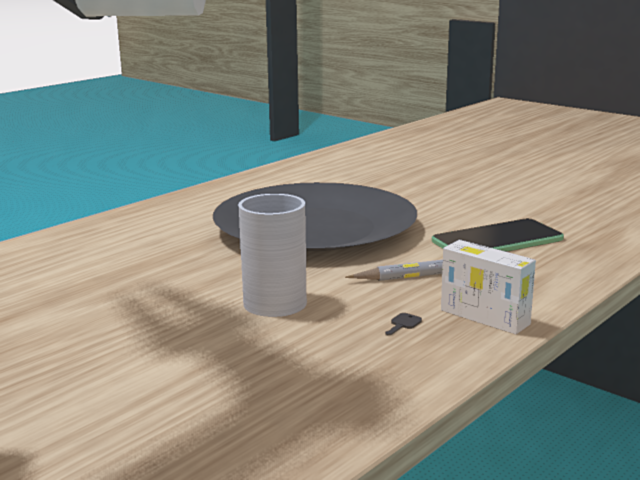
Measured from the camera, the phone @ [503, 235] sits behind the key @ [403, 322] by 21cm.
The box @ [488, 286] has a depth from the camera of 82cm.
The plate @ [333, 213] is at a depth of 114cm.
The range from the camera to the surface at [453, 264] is 84cm.
